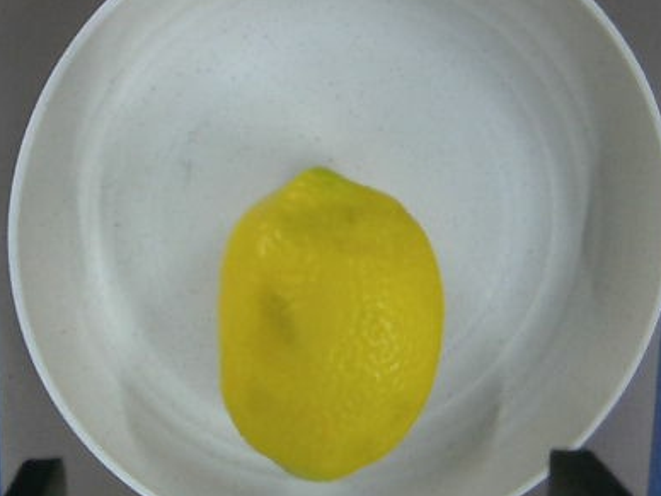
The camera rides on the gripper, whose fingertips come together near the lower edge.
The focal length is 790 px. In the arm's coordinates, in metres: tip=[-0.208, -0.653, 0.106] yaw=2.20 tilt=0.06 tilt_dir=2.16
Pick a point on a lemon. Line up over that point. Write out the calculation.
Lemon: at (329, 300)
Spot straight below the gripper: (280, 389)
Gap right in the image: about 0.013 m
Gap up in the image: about 0.024 m
Image right, in the arm's axes = (cos(yaw), sin(yaw)) = (cos(2.20), sin(2.20)) = (-0.589, 0.808)
Image up, in the arm's axes = (-sin(yaw), cos(yaw)) = (-0.808, -0.589)
Move = gap right * image right + gap up * image up = 0.013 * (-0.589, 0.808) + 0.024 * (-0.808, -0.589) = (-0.027, -0.004) m
Target = tip + move = (-0.208, -0.653) + (-0.027, -0.004) = (-0.235, -0.657) m
Length of the move = sqrt((-0.027)^2 + (-0.004)^2) = 0.027 m
Lined up before moving (within 0.02 m)? 0.027 >= 0.02, so no
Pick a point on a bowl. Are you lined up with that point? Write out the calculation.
Bowl: at (385, 41)
Spot straight below the gripper: (280, 389)
Gap right in the image: about 0.040 m
Gap up in the image: about 0.092 m
Image right, in the arm's axes = (cos(yaw), sin(yaw)) = (cos(2.20), sin(2.20)) = (-0.589, 0.808)
Image up, in the arm's axes = (-sin(yaw), cos(yaw)) = (-0.808, -0.589)
Move = gap right * image right + gap up * image up = 0.040 * (-0.589, 0.808) + 0.092 * (-0.808, -0.589) = (-0.098, -0.022) m
Target = tip + move = (-0.208, -0.653) + (-0.098, -0.022) = (-0.306, -0.675) m
Length of the move = sqrt((-0.098)^2 + (-0.022)^2) = 0.100 m
Lined up (within 0.02 m)? 0.100 >= 0.02, so no
